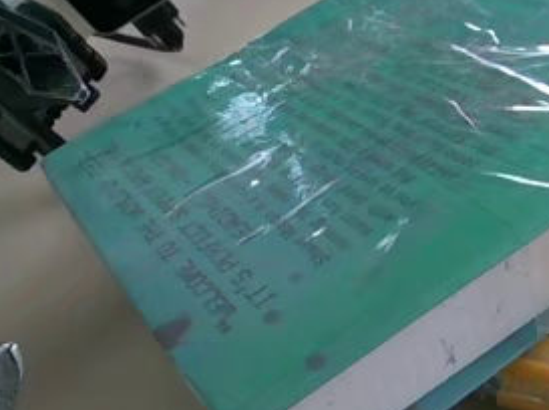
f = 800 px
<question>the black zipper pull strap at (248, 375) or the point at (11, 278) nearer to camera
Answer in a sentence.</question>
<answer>I can't find the black zipper pull strap in this picture.</answer>
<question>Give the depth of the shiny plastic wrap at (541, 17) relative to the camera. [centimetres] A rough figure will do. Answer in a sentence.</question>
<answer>The shiny plastic wrap at (541, 17) sits about 24 cm away.</answer>
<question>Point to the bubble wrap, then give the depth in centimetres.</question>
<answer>I can't spot any bubble wrap.</answer>
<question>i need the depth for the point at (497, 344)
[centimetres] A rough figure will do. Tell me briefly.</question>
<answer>Roughly 18 cm.</answer>
